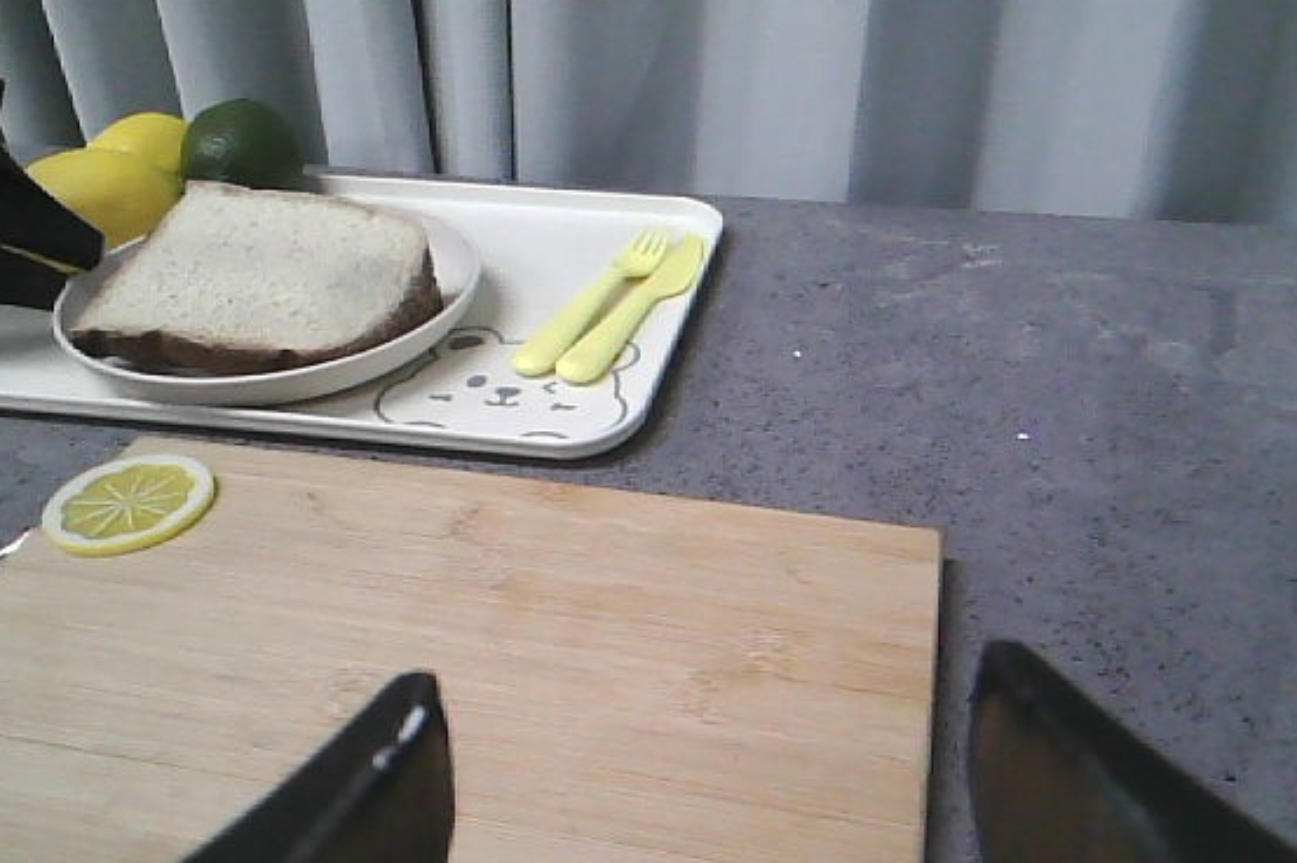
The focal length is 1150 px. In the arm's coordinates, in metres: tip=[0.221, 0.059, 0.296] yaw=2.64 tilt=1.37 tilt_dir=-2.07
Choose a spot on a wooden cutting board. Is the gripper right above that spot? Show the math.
Wooden cutting board: pixel (690, 683)
Spot straight below the gripper: below the picture
Gap right in the picture ≈ -0.013 m
Gap up in the picture ≈ 0.179 m
Picture right, in the arm's axes = (cos(yaw), sin(yaw)) = (cos(2.64), sin(2.64)) = (-0.877, 0.481)
Picture up, in the arm's axes = (-sin(yaw), cos(yaw)) = (-0.481, -0.877)
Move = gap right · picture right + gap up · picture up = -0.013 · (-0.877, 0.481) + 0.179 · (-0.481, -0.877) = (-0.075, -0.163) m
New position = tip + move = (0.221, 0.059) + (-0.075, -0.163) = (0.146, -0.104) m
Distance to move = √((-0.075)² + (-0.163)²) = 0.179 m
Lined up (within 0.02 m)? 0.179 ≥ 0.02, so no
